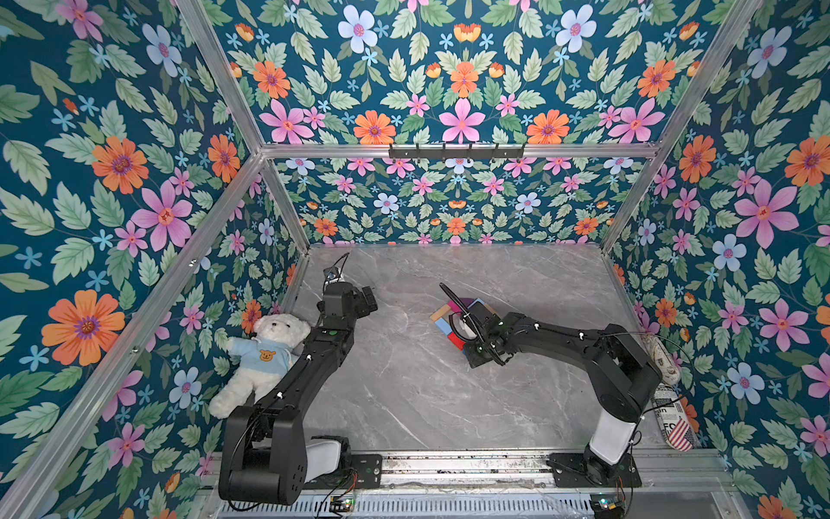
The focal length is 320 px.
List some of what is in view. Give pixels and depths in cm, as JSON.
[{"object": "wooden block", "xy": [434, 318], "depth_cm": 100.7}, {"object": "printed drink can", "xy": [675, 421], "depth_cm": 79.6}, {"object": "black hook rail", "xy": [400, 150], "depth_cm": 93.9}, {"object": "white teddy bear blue shirt", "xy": [262, 357], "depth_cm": 84.9}]
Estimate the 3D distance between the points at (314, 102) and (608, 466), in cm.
110.5
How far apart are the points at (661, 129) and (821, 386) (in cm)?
71.4
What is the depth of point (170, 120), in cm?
66.6
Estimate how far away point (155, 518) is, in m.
0.624
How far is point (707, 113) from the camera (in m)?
0.803
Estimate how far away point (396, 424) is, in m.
0.827
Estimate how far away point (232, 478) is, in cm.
41.5
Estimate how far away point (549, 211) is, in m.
1.154
